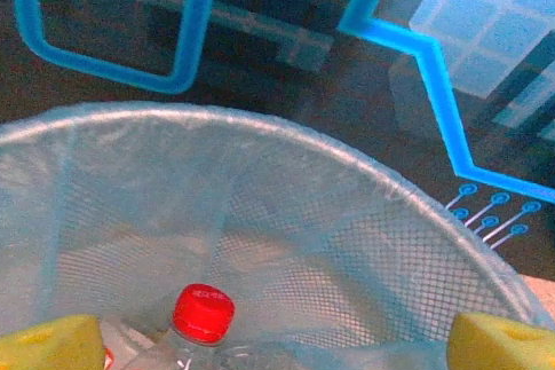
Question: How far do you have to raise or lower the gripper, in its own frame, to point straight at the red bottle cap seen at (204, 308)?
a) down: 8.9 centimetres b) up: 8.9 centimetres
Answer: a) down: 8.9 centimetres

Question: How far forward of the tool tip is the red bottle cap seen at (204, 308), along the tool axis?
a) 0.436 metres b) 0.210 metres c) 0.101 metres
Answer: c) 0.101 metres

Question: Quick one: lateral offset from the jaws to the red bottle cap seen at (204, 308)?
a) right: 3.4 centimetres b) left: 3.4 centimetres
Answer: b) left: 3.4 centimetres

